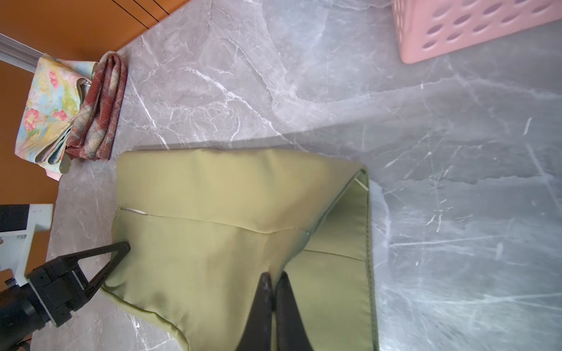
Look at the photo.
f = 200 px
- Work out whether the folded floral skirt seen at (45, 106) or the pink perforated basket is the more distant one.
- The folded floral skirt
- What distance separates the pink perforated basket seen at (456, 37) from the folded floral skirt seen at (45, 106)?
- 694 mm
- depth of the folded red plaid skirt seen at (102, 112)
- 398 mm
